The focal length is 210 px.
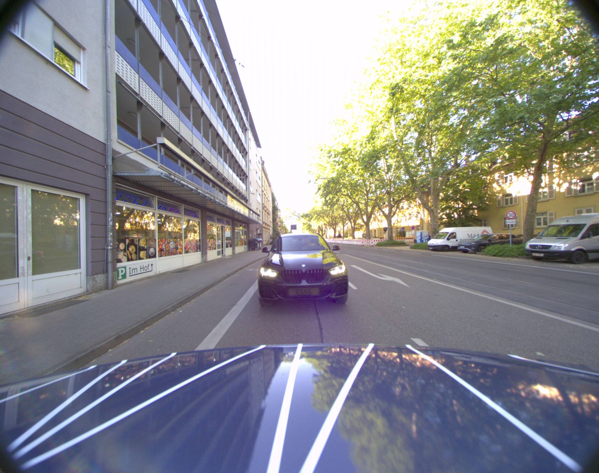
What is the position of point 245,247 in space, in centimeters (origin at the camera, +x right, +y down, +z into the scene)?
(-607, 90, 2301)

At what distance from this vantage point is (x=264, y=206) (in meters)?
39.1

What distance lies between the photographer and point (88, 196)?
16.9ft

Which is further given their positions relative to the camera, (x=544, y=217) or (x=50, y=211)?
(x=544, y=217)

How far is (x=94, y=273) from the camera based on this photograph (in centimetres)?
528

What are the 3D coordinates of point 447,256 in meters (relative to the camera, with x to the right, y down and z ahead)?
(11.72, 1.38, 16.74)

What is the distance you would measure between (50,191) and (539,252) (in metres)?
19.9

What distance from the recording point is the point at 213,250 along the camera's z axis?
1381cm

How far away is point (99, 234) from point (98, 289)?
1.42m

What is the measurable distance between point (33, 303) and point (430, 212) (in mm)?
28527

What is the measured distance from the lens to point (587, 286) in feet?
20.8

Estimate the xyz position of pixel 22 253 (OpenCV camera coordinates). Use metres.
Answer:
(-5.25, 0.27, 3.98)

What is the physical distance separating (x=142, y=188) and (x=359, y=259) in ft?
42.0

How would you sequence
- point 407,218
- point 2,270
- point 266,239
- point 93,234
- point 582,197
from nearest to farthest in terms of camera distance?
point 2,270 < point 93,234 < point 582,197 < point 266,239 < point 407,218

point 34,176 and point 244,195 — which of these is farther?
point 244,195

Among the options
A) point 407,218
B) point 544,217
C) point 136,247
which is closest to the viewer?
point 136,247

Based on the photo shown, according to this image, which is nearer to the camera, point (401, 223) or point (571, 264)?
point (571, 264)

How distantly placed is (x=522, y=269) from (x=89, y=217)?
1592cm

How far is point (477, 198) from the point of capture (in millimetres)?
27234

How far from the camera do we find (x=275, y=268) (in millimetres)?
4525

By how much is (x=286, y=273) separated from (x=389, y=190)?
34.7m

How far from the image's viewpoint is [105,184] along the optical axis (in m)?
5.52

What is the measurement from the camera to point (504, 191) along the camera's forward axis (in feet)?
90.4
